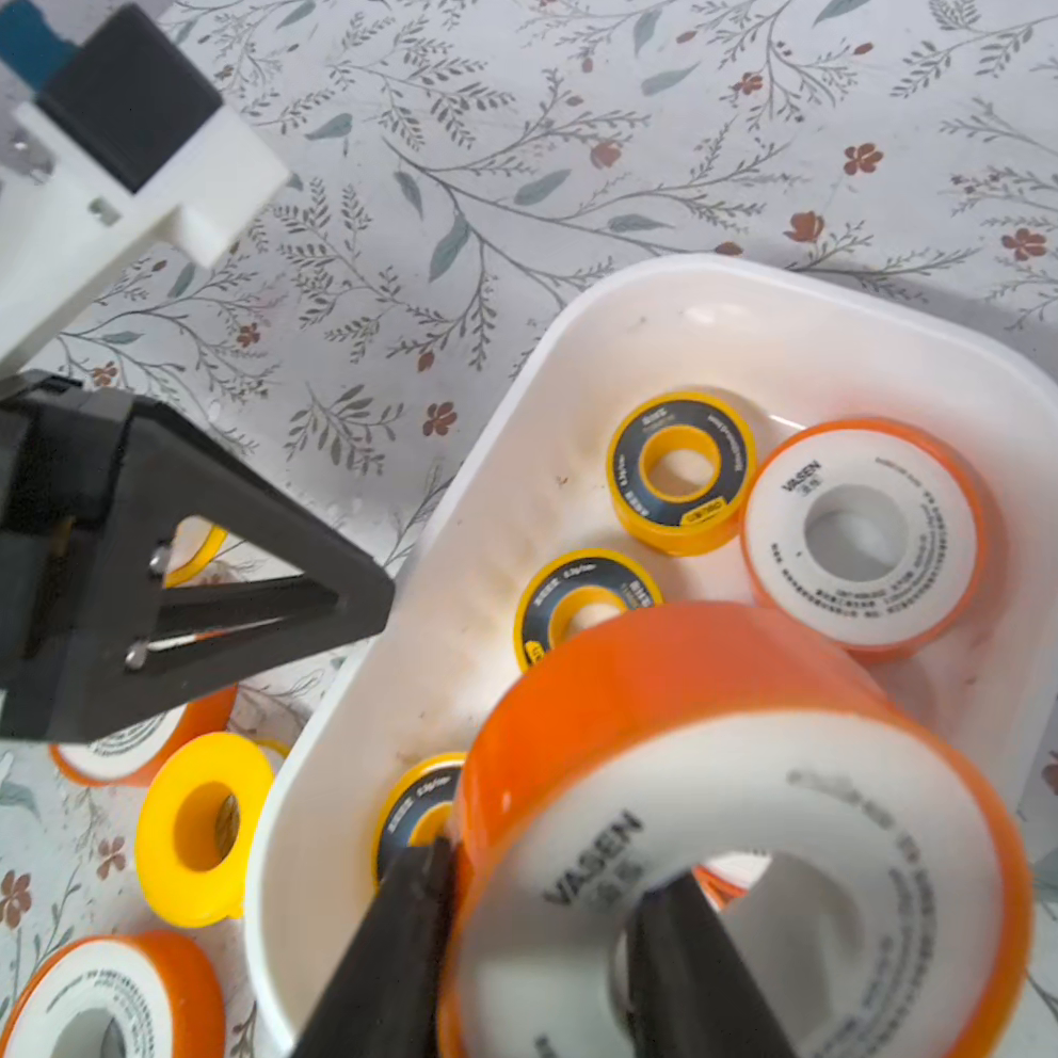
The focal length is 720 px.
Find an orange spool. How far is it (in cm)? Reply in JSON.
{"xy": [734, 739], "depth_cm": 7.2}
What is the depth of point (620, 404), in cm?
27.0
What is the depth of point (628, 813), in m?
0.073
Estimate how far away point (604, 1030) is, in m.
0.079
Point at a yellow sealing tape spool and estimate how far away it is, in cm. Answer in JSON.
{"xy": [685, 521], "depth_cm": 25.1}
